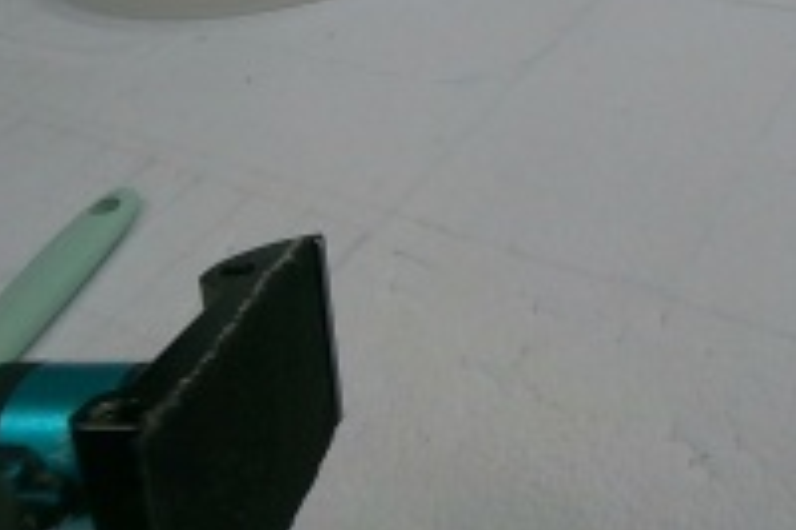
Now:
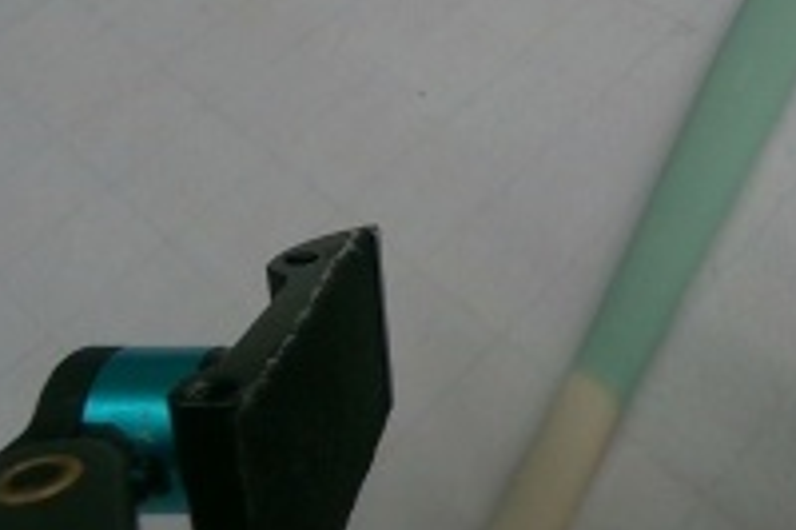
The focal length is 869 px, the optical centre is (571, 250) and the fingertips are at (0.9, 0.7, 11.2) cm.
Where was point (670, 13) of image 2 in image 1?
[1, 268]
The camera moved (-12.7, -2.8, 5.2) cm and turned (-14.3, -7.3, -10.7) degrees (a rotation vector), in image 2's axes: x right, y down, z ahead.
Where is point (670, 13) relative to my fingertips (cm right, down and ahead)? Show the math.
Same point in image 1: (1, 268)
Lens distortion: small
With the camera's turn undone = (1, 268) rotated by (14.3, 7.3, 10.7) degrees = (155, -39)
Disparity in x = 155 - 670 = -515 px
Pixels from centre = 155 - 571 = -416 px
Depth = (focal length * move right - pixels from centre * move ahead) / disparity = (869 * (-12.7) - (-416) * 5.2) / (-515) = (-11036.3 - (-2163.2)) / (-515) = -8873.1 / (-515) = 17.2 cm
Right of the camera = (x - centre x) * depth / focal length = (670 - 571) * 17.2 / 869 = 2.0 cm
Down from the camera = (y - centre y) * depth / focal length = (13 - 250) * 17.2 / 869 = -4.7 cm
Offset = (right, down, depth) - fingertips = (2.0, -4.7, 17.2) - (0.9, 0.7, 11.2) = (1.1, -5.4, 6.0) cm
Would the fingertips close on that exact spot? no
